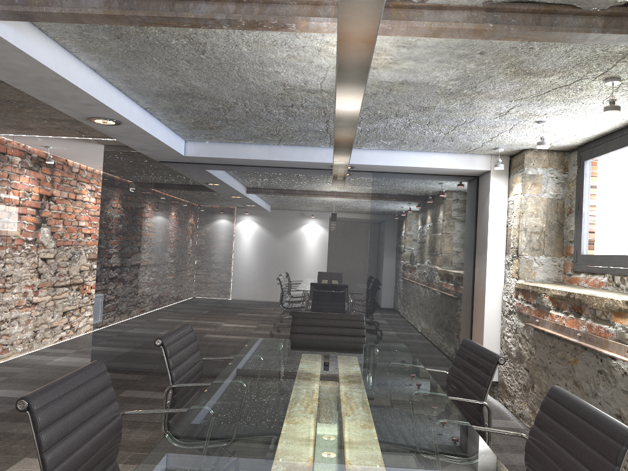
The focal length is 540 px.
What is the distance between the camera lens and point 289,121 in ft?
12.8

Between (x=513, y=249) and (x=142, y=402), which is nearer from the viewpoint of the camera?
(x=142, y=402)

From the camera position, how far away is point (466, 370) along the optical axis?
253 centimetres

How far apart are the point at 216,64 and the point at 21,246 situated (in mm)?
2227

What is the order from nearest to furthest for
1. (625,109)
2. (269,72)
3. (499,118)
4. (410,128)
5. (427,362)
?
(269,72), (625,109), (499,118), (410,128), (427,362)

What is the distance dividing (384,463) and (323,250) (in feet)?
12.5

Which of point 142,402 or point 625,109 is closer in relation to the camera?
point 625,109

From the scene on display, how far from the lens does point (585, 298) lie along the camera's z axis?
3.16 m

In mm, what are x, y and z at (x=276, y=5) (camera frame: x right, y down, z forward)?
(-139, -847, 2006)

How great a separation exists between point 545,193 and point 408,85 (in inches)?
80.8

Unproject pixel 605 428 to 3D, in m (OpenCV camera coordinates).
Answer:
(0.77, 0.51, 1.43)

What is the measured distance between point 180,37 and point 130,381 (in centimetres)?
339

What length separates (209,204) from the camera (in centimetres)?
521

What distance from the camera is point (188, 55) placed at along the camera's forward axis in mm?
2632

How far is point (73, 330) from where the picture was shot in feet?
15.8

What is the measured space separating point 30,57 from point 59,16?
0.45 metres

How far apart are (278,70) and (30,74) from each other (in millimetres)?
1193

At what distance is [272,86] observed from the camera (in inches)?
121

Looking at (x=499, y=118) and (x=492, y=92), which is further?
(x=499, y=118)

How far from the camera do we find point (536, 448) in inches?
68.0

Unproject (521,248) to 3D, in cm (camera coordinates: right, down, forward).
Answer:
(167, 10, 438)

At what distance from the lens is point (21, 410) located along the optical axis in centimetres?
136

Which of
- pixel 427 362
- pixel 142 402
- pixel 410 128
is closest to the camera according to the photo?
pixel 410 128
